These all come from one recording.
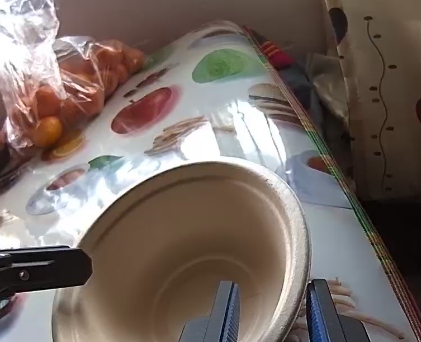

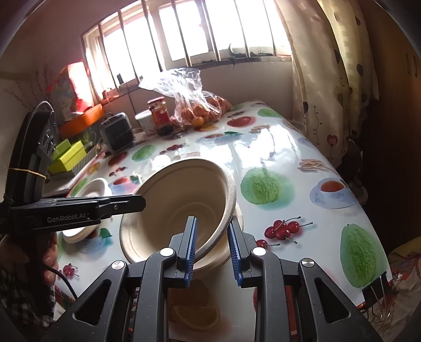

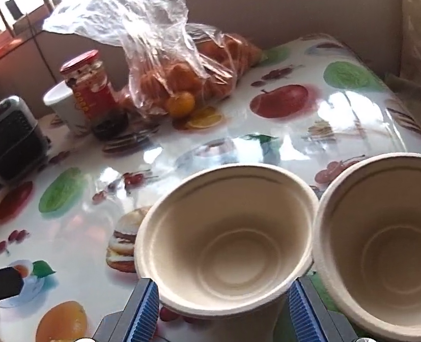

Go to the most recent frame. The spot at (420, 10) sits 45 centimetres from the camera.
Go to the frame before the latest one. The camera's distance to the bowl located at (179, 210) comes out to 19 centimetres.
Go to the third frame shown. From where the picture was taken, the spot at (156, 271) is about 20 centimetres away.
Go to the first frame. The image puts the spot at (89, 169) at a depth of 34 centimetres.
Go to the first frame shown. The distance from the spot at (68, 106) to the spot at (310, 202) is 34 centimetres.
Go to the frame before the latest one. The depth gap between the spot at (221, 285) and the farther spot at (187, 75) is 38 centimetres.
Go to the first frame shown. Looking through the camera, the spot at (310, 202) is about 20 centimetres away.
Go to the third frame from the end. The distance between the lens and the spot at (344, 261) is 16 centimetres.
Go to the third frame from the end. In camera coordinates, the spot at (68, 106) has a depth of 41 centimetres.
